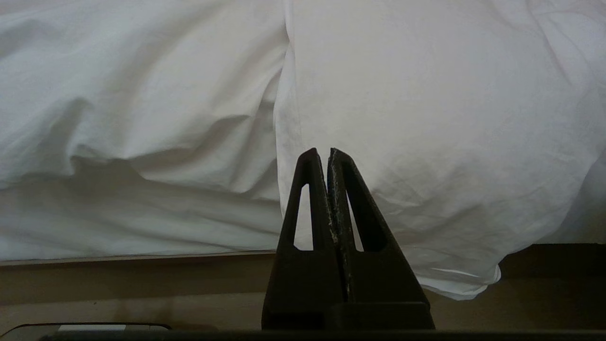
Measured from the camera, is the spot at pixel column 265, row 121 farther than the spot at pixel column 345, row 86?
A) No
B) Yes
B
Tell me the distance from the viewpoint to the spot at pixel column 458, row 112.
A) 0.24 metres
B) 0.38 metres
A
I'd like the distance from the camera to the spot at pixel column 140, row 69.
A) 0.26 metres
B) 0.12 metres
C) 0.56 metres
A
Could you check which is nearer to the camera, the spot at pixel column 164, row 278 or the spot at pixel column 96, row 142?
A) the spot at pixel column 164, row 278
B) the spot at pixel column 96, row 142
B
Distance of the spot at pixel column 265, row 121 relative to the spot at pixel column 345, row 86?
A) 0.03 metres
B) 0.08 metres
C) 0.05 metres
B
